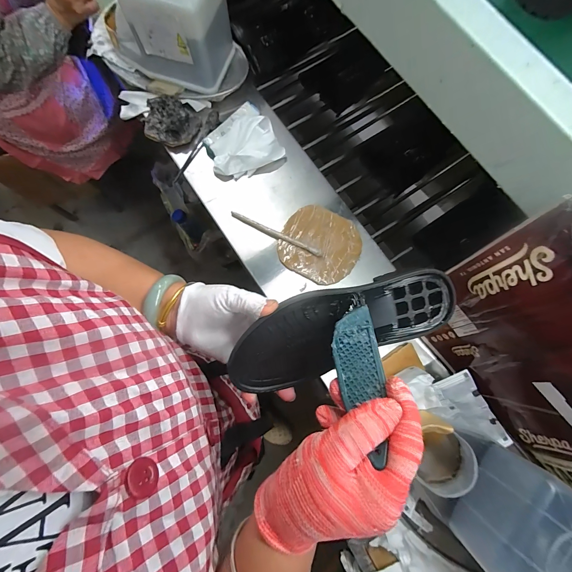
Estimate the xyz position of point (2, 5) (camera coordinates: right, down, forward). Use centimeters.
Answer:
(-61.8, -60.9, 63.5)

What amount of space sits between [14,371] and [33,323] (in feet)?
0.095

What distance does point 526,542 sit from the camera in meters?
0.308

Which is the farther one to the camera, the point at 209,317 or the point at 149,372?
the point at 209,317

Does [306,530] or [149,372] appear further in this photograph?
[149,372]

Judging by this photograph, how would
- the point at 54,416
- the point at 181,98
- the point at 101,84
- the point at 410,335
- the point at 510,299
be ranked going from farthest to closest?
the point at 101,84 > the point at 181,98 > the point at 510,299 > the point at 410,335 > the point at 54,416

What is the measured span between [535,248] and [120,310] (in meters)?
0.392

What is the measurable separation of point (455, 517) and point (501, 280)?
0.319 m

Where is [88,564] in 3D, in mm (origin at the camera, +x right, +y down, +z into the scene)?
(-113, 159, 166)

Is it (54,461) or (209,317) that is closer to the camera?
(54,461)

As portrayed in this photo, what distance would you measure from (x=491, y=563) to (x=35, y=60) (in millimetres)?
1187

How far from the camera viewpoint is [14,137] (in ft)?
2.777

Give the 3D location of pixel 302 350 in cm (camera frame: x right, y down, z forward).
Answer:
(1.5, 6.1, 27.7)

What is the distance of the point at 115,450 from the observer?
0.190m

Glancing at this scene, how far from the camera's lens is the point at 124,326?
22.4 cm

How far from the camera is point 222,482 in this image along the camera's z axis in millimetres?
383

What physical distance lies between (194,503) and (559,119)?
0.431 metres

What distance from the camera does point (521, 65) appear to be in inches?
10.28

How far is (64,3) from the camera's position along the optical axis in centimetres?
62.7

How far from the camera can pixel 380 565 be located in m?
0.445

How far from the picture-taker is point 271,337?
0.270m

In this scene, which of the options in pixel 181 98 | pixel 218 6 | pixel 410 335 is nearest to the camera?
pixel 410 335

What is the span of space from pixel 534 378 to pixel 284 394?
0.329 meters
